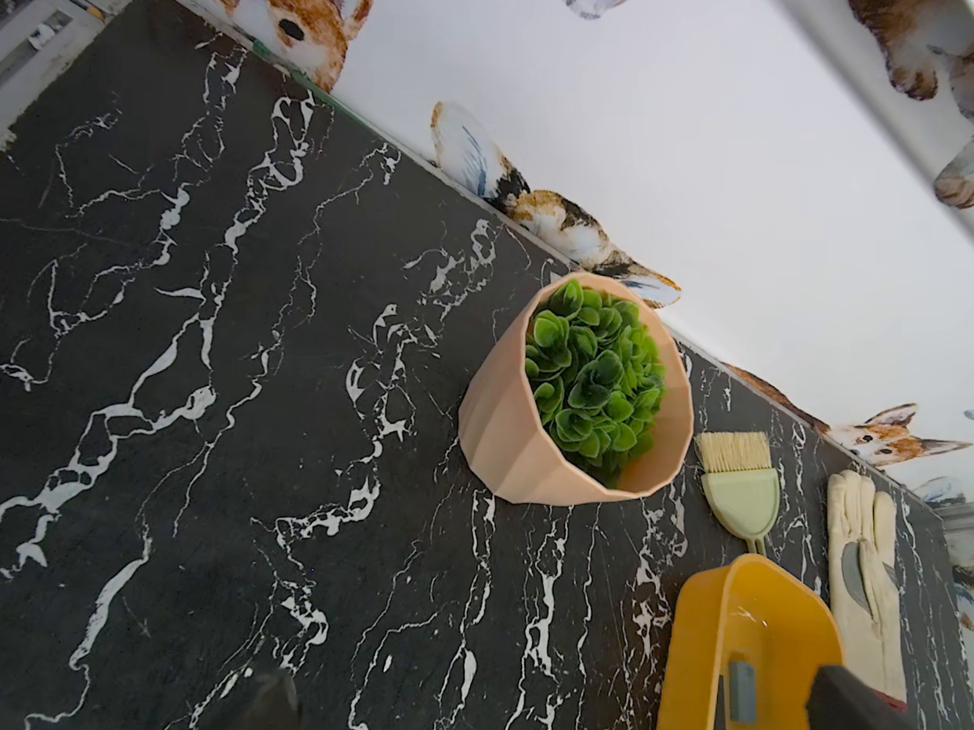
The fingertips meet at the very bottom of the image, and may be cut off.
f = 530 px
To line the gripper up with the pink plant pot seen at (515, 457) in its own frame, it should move 1.0 inches left and 3.2 inches down.
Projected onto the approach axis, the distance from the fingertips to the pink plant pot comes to 8.0 inches.
